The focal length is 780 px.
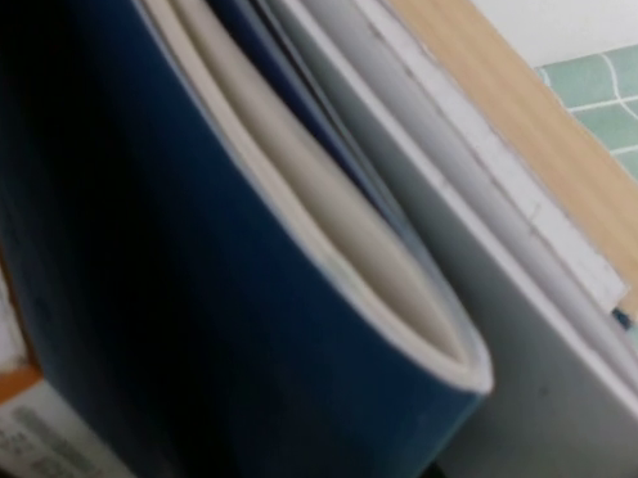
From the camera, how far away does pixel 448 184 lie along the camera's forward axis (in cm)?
8.2

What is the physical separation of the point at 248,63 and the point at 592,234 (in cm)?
9.0

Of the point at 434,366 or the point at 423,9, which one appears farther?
the point at 423,9

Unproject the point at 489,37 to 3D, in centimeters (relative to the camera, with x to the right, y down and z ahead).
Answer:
(3.9, -4.6, 17.9)

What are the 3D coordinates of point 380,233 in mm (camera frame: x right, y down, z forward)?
(6, -1, 76)

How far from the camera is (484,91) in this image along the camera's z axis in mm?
169

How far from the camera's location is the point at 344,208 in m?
0.08

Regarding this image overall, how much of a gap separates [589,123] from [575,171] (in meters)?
0.40

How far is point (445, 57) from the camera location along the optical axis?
0.17 meters

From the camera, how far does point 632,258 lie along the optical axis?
15.1 centimetres

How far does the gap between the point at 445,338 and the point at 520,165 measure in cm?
8.3

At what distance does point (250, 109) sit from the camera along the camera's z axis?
0.09 metres

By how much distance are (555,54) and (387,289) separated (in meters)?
0.53

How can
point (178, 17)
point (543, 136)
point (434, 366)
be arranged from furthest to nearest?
point (543, 136) → point (178, 17) → point (434, 366)

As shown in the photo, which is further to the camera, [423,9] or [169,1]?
[423,9]

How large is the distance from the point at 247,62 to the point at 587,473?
0.06 meters

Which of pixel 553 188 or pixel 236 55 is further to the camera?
pixel 553 188

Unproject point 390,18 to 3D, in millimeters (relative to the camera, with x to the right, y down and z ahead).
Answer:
(15, -45, 160)

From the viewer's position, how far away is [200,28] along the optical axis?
0.09m

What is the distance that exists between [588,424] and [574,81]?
1.684 ft

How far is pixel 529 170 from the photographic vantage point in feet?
0.48

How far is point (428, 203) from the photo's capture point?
0.268ft

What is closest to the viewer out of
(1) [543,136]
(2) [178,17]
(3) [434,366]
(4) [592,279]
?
(3) [434,366]
